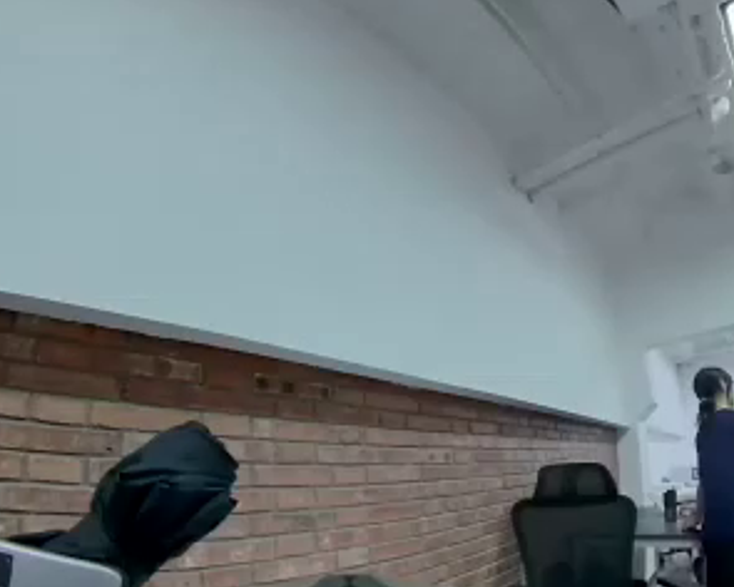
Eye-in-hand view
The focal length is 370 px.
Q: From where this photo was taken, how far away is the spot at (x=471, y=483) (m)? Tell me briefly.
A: The spot at (x=471, y=483) sits about 1.257 m away.
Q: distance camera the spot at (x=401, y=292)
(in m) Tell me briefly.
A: Somewhere near 1.141 m.
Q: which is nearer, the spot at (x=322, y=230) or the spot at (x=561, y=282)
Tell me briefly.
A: The spot at (x=322, y=230), I think.
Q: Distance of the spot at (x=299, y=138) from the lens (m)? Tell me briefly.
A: That's 1.106 m.
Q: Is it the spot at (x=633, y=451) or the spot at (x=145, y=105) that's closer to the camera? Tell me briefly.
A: The spot at (x=145, y=105), I think.
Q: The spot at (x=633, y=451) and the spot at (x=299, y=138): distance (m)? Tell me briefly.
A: They're about 3.213 m apart.
